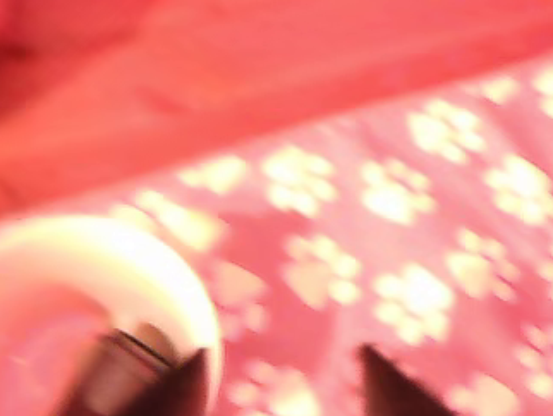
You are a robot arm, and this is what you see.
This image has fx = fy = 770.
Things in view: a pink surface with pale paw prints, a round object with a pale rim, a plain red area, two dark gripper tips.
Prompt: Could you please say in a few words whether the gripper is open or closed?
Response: It is open.

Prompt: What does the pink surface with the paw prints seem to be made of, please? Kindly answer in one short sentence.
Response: It seems to be made of fabric.

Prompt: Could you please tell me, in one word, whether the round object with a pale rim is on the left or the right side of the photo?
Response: Left

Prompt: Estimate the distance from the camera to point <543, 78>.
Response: about 38.5 centimeters

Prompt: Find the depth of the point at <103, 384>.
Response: about 26.4 centimeters

